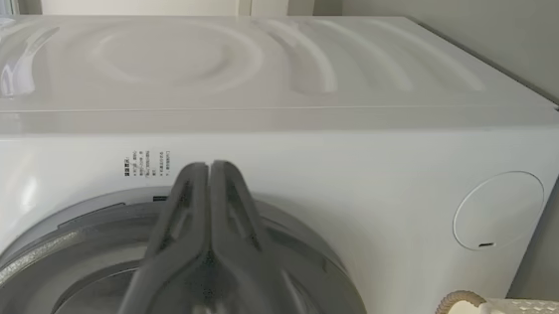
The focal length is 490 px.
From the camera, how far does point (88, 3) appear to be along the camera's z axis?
42.91 inches

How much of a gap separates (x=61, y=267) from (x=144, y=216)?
105 millimetres

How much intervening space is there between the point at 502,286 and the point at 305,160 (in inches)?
12.73

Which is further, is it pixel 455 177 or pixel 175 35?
pixel 175 35

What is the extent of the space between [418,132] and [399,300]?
23.3 centimetres

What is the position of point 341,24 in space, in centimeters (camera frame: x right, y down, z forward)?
(8.8, -18.9, 71.0)

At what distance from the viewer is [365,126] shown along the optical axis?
48.2 centimetres

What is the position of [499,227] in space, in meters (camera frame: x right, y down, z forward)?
(0.234, 0.074, 0.590)

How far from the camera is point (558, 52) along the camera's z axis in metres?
0.585

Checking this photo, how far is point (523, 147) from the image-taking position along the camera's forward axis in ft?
1.742

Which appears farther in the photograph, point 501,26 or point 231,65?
point 501,26

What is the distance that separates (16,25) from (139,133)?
34.5 centimetres

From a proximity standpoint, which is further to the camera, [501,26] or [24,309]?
[501,26]

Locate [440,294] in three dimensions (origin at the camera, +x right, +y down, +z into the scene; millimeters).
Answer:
(183, 159, 635)

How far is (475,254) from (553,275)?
91 mm

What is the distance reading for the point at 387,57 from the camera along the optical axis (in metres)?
0.613

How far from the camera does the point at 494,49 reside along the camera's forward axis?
0.683 metres

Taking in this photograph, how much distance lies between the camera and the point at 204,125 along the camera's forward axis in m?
0.454

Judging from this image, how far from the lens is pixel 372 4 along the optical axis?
1.026 m

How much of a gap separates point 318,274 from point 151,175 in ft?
0.624

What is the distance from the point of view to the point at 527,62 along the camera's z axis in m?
0.627
